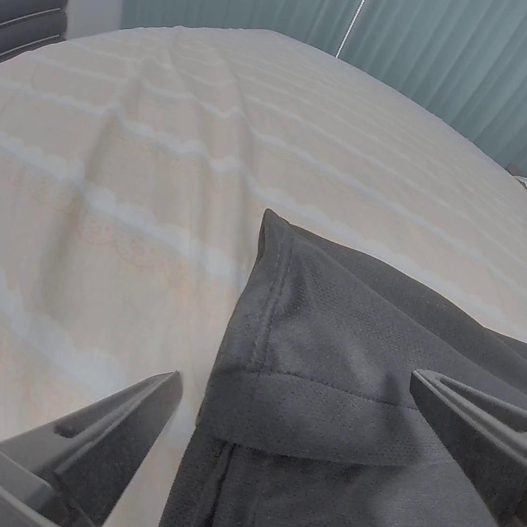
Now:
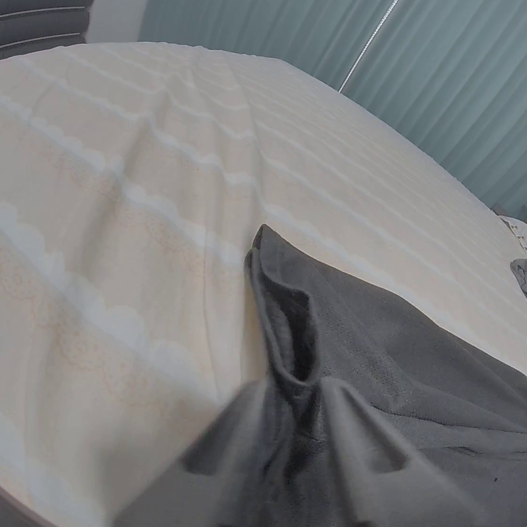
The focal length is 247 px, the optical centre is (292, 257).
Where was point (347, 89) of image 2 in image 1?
[343, 54]
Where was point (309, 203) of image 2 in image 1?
[312, 183]
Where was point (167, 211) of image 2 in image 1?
[140, 217]
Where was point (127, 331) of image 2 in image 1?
[101, 379]
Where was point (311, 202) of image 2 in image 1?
[315, 181]
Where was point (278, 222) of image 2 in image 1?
[279, 208]
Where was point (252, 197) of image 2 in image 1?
[243, 184]
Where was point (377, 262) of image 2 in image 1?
[397, 245]
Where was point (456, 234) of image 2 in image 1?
[477, 201]
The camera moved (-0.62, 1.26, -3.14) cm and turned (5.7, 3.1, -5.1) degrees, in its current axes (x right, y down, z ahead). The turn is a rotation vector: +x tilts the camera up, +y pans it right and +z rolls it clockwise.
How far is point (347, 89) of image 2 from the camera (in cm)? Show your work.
In image 1: (343, 54)
Lens distortion: too large to triangulate
Depth ≈ 129.2 cm
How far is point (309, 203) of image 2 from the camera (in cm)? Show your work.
In image 1: (312, 183)
Lens distortion: small
Corrected for the turn = (312, 183) rotated by (-5.7, -3.1, 5.1) degrees = (304, 211)
Parallax in y = 211 - 203 = 8 px, too small to triangulate
Depth ≈ 23.6 cm
